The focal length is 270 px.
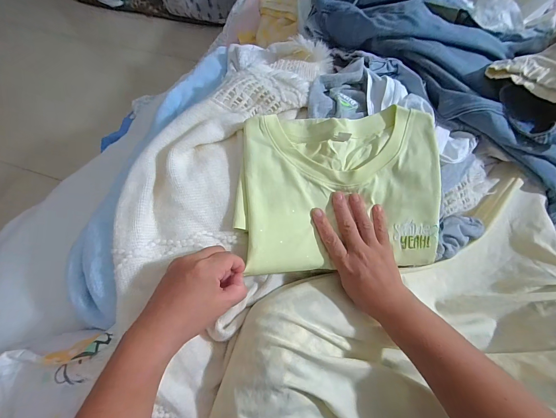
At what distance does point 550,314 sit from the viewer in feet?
1.226

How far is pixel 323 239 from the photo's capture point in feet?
1.159

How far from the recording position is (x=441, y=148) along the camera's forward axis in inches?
15.97

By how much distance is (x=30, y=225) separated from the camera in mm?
460

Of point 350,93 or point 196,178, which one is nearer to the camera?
point 196,178

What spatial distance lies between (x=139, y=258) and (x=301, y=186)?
0.698ft

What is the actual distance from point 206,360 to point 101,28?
207.7 centimetres

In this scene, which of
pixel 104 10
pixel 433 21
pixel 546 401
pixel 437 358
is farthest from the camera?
pixel 104 10

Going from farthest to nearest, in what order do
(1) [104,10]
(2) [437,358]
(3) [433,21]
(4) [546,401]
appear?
(1) [104,10] > (3) [433,21] > (4) [546,401] > (2) [437,358]

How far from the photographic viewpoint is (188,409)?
32.9 centimetres

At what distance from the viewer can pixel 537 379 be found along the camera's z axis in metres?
0.326

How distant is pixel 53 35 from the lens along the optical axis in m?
1.610

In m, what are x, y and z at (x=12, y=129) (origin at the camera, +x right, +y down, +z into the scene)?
(-1.340, -0.403, 1.365)

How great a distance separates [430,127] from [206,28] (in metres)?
1.638

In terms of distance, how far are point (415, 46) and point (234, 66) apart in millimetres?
301

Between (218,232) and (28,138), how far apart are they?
162.0 centimetres

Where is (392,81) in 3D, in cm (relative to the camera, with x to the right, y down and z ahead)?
(17.0, -18.9, 40.3)

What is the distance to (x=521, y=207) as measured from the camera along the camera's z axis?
466 mm

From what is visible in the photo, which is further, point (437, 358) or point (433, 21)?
point (433, 21)

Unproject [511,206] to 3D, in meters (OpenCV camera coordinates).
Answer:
(0.403, -0.004, 0.468)

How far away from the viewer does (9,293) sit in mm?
399

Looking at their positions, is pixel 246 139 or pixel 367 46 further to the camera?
pixel 367 46

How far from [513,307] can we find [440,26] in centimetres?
43.8
